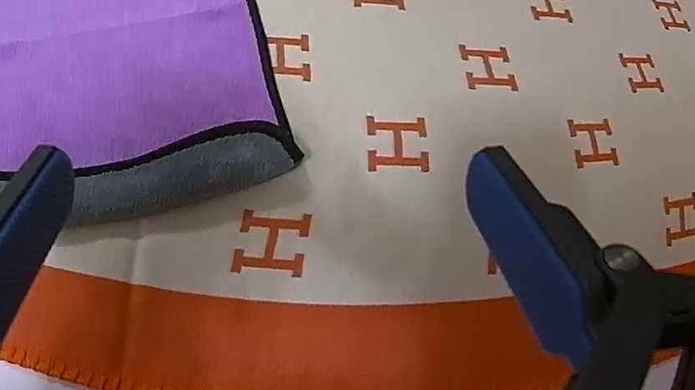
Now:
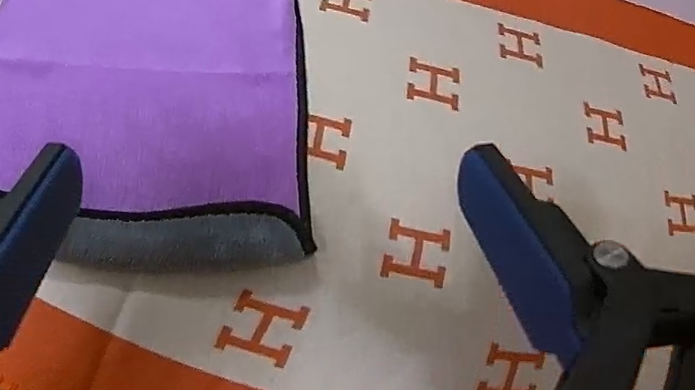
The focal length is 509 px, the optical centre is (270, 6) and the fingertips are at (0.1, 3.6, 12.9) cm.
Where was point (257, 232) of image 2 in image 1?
[245, 150]
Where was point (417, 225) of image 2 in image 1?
[392, 118]
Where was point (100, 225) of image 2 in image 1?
[96, 180]
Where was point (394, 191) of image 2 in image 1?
[362, 90]
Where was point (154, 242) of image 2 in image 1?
[150, 182]
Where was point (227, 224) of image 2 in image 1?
[215, 149]
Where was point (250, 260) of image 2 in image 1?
[244, 178]
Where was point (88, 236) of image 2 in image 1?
[87, 193]
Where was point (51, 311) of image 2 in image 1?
[66, 276]
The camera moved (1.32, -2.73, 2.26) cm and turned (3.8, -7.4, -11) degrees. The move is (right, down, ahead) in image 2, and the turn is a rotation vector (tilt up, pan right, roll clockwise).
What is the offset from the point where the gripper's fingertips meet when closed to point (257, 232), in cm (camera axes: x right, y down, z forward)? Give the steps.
In image 1: (245, 150)
Lens distortion: too large to triangulate
Estimated depth ~ 30.2 cm
Right of the camera ~ -0.8 cm
Down from the camera ~ 14.4 cm
Offset = (right, down, depth) - fingertips = (-0.8, 14.4, 30.2) - (0.1, 3.6, 12.9) = (-0.9, 10.8, 17.3) cm
Between the fingers? no
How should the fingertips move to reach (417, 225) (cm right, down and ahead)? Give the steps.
In image 1: (392, 118)
Lens distortion: too large to triangulate
Estimated depth ~ 32.8 cm
Right of the camera ~ 10.5 cm
Down from the camera ~ 15.7 cm
Offset = (right, down, depth) - fingertips = (10.5, 15.7, 32.8) - (0.1, 3.6, 12.9) = (10.4, 12.1, 19.9) cm
Between the fingers? no
